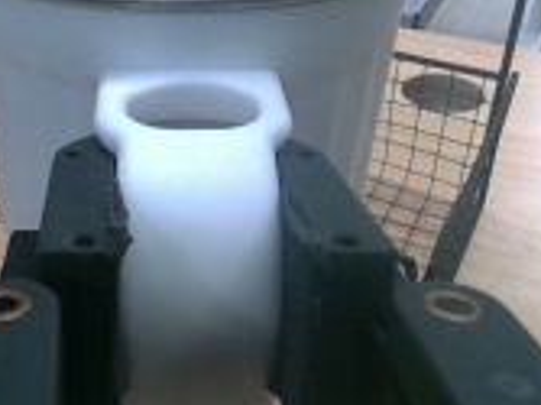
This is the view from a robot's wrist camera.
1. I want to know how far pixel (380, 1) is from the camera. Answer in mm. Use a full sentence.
The z-distance from the camera to pixel (380, 1) is 102 mm.
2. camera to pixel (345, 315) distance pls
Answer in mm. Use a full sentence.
From the lens, pixel (345, 315) is about 74 mm away.
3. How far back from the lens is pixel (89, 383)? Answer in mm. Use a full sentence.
Looking through the camera, pixel (89, 383) is about 74 mm away.
